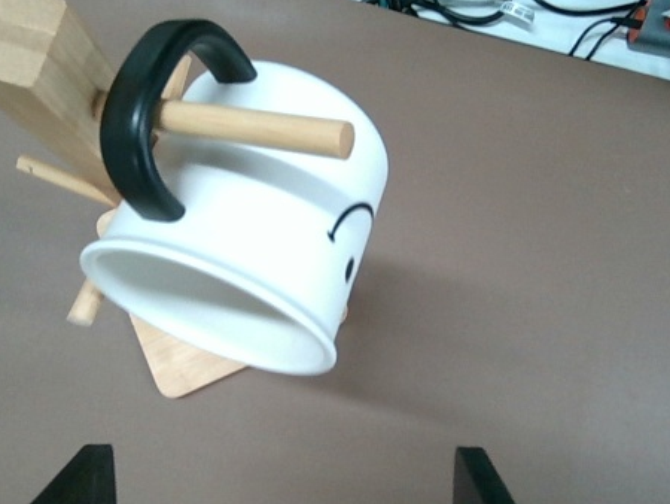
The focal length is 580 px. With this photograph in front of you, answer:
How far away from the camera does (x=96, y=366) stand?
453 millimetres

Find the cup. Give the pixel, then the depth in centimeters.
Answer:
(249,245), 18.1 centimeters

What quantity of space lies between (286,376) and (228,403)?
0.05 metres

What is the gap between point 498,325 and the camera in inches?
18.45

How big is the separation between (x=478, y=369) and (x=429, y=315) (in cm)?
5.7

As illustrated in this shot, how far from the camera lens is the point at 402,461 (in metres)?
0.45

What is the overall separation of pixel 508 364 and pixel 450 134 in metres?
0.20

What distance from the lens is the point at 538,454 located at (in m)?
0.45

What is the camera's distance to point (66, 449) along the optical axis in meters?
0.44

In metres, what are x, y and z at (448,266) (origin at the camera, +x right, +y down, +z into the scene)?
(0.093, 0.012, 0.478)

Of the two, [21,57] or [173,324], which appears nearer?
[21,57]

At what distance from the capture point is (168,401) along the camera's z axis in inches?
17.67

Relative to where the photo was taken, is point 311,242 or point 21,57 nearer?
point 21,57

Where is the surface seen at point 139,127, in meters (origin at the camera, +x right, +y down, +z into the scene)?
(-0.053, -0.034, 0.155)

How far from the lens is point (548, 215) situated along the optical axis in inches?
19.23

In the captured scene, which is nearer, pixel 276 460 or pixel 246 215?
pixel 246 215

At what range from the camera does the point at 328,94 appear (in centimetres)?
20.5

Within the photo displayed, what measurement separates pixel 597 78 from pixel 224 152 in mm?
439
